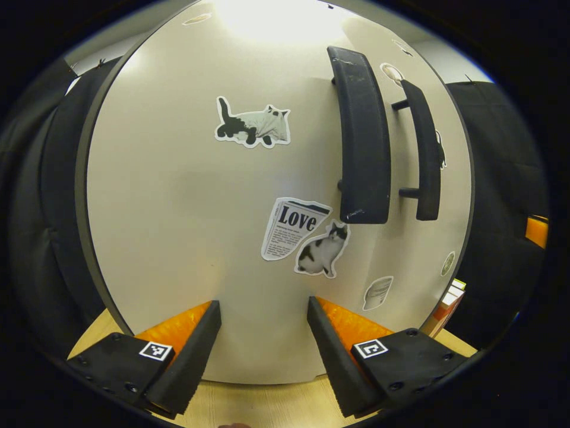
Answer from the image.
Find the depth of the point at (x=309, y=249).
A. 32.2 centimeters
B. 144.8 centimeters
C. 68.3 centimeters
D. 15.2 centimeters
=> D.
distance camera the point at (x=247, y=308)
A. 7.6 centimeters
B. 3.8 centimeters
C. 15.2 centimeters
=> C.
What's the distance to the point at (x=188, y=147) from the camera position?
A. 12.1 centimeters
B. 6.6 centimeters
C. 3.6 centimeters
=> A.
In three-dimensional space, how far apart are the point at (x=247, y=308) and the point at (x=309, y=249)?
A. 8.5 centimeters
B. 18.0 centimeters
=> A.
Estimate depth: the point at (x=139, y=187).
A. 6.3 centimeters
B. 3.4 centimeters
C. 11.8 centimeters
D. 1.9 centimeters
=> C.
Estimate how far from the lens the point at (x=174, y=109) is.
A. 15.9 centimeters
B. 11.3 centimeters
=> B.
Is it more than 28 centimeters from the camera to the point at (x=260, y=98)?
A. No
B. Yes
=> A.
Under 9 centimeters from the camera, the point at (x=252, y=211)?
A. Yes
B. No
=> B.
